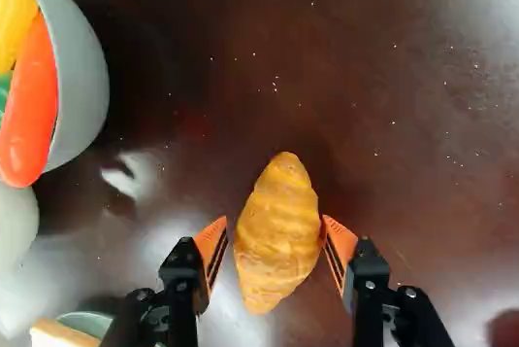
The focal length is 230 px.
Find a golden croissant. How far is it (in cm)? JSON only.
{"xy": [278, 225], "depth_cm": 16.1}
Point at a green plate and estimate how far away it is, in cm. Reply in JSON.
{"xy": [93, 324], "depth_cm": 29.4}
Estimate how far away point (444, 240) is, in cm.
18.0
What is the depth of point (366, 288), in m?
0.121
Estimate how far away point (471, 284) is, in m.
0.185
